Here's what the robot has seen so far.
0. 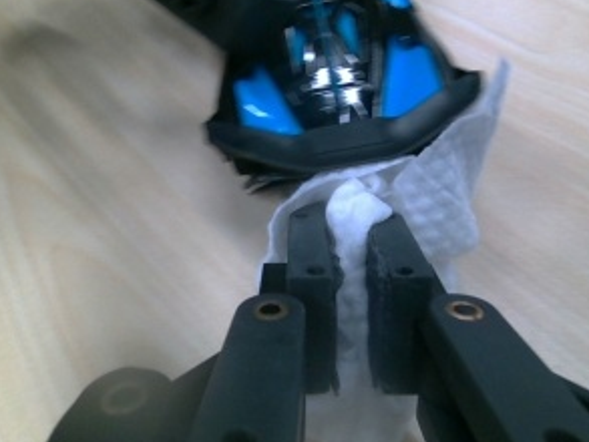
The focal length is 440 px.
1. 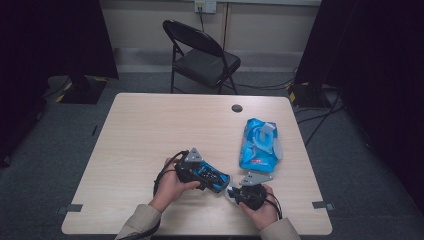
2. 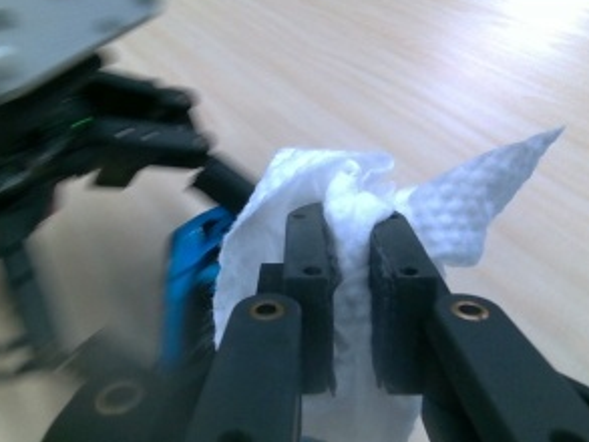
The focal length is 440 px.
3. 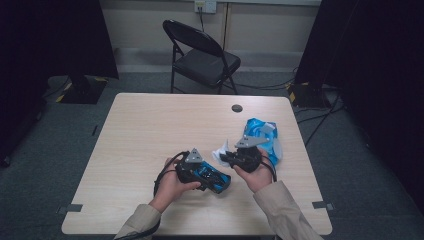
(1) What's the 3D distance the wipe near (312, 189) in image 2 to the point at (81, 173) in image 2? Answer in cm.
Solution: 10.8
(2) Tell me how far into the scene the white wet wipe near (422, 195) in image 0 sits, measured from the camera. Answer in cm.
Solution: 8.9
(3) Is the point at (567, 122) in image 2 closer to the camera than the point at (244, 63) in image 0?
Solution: No
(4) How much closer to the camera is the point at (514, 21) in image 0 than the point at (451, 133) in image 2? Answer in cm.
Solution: 11.2
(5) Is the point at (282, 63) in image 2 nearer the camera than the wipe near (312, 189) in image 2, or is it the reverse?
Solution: wipe near (312, 189) in image 2
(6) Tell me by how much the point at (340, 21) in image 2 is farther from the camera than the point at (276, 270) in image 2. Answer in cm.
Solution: 28.8
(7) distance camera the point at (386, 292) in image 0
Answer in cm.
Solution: 6.9
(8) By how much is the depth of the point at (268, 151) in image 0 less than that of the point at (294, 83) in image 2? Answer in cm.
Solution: 22.1
